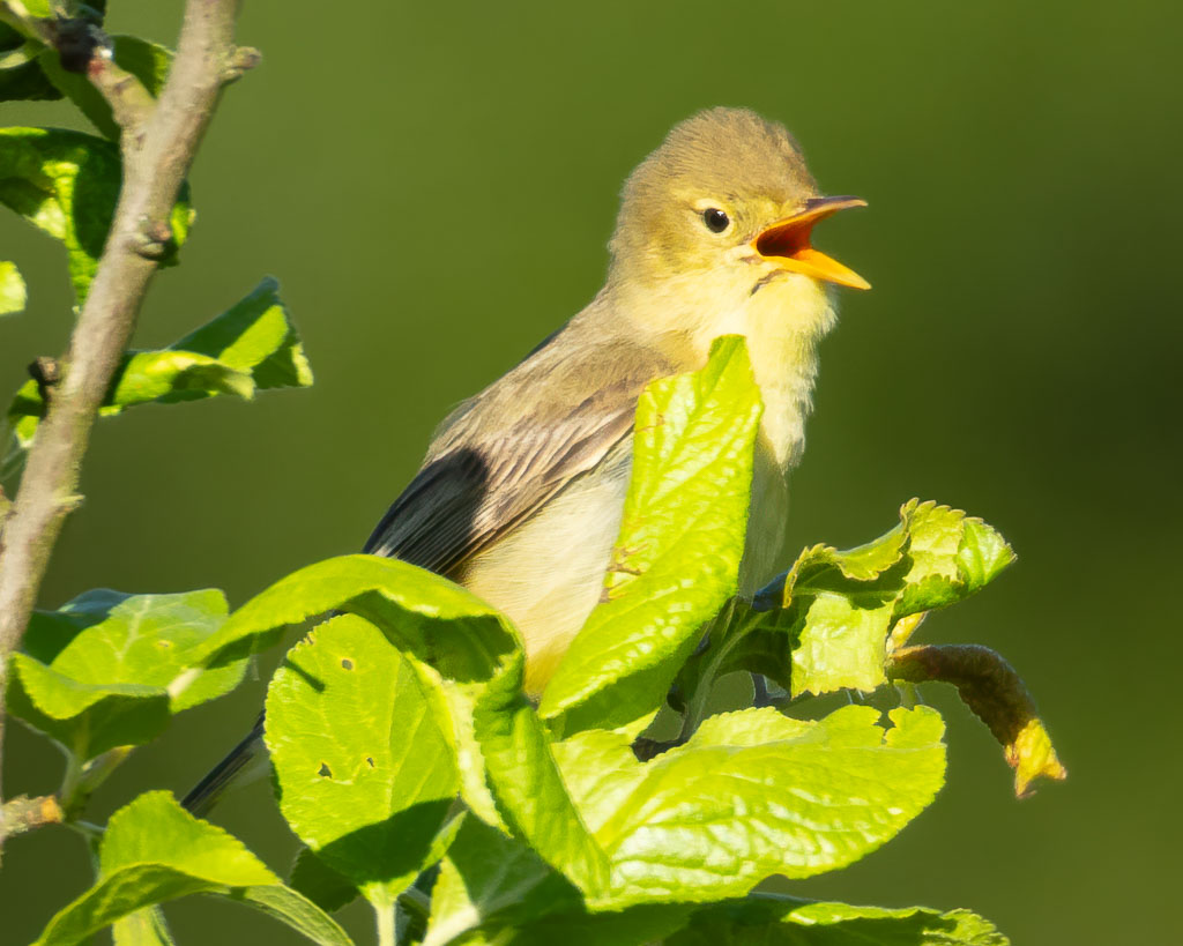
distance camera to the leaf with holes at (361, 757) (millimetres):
319
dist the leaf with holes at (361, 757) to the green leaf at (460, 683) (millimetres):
25
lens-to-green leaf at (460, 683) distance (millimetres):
303
